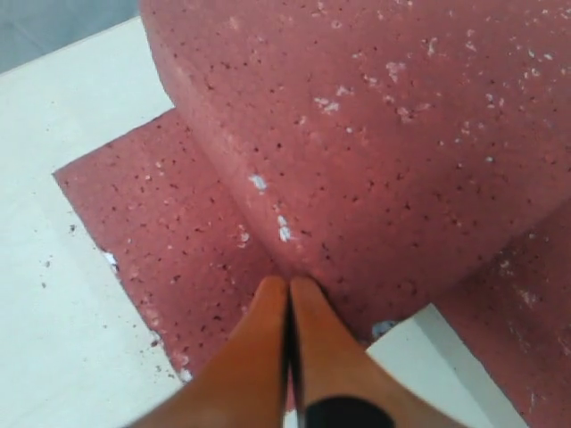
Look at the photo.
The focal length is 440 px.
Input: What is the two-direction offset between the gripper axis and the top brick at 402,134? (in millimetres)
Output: Go 31mm right and 44mm up.
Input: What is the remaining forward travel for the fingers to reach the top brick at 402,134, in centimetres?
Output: That'd be 2.0cm.
